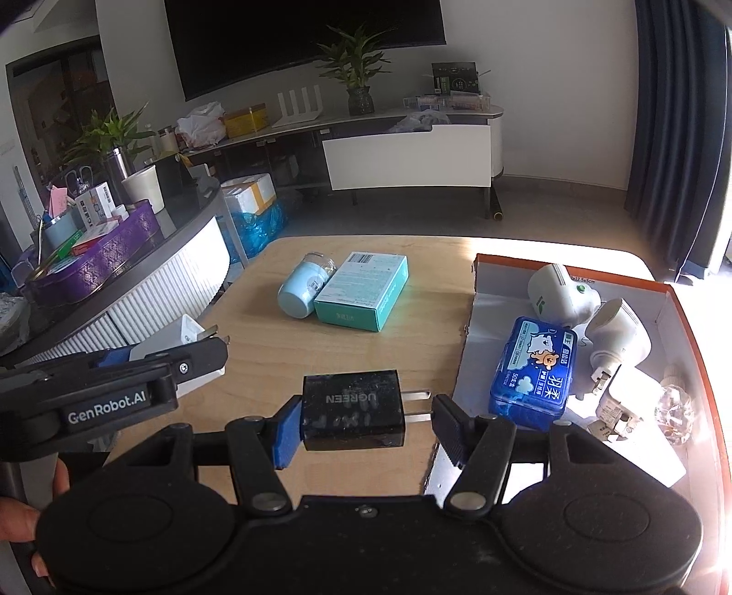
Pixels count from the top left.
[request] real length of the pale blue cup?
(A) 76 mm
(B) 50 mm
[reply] A
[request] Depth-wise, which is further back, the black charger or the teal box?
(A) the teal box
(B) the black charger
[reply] A
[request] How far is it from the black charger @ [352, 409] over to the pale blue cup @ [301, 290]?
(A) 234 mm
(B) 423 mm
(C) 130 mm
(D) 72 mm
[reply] A
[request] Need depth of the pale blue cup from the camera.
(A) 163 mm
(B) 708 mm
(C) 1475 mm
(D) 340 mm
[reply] D
